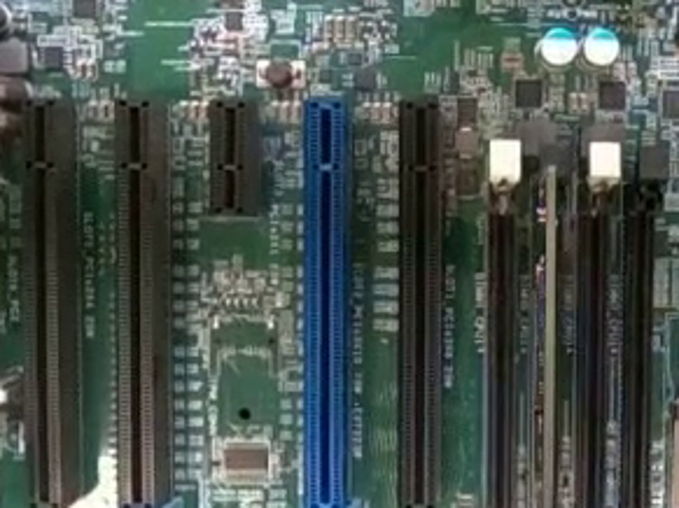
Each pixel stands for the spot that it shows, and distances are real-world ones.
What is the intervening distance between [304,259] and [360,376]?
0.098 feet

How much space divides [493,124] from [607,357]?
0.059 metres

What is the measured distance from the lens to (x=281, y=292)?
21.2 cm

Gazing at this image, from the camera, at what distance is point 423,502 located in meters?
0.197

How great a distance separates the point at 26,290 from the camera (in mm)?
213

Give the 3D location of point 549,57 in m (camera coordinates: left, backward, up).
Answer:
(-0.046, -0.196, 0.043)

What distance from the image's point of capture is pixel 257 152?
0.209 meters

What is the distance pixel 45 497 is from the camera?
20.9 centimetres

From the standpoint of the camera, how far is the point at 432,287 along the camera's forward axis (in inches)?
7.93

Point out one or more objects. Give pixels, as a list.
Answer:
- ram [549,390]

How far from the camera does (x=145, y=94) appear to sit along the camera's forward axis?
0.706 feet

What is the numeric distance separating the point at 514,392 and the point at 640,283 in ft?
0.123

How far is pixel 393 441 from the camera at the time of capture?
0.208 meters

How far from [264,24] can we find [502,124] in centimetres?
5.8

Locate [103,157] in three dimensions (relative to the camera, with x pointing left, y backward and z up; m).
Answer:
(0.052, -0.216, 0.022)
